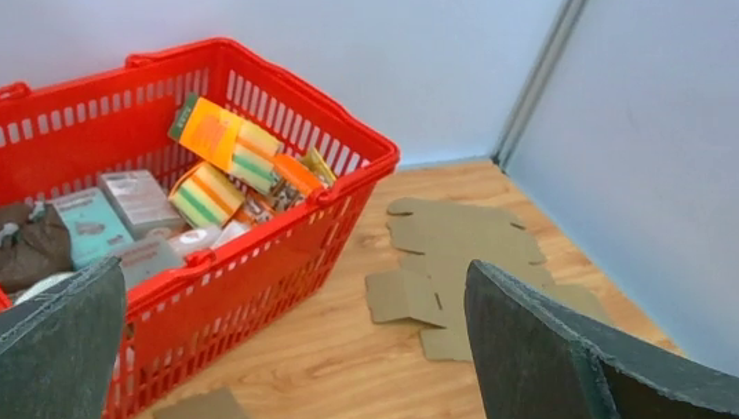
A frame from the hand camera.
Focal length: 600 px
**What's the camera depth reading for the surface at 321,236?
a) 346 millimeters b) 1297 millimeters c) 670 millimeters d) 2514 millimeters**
c

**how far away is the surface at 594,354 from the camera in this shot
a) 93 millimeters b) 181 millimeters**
a

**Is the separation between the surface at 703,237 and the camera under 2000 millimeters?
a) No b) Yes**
b

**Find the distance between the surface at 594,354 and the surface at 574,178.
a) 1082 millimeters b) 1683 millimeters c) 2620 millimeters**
a

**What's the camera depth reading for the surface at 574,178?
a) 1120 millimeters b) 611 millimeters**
a

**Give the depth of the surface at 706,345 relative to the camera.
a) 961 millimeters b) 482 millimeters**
a

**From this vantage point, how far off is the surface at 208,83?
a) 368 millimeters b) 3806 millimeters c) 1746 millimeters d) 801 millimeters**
d

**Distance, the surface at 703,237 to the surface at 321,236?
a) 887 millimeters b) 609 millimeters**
b

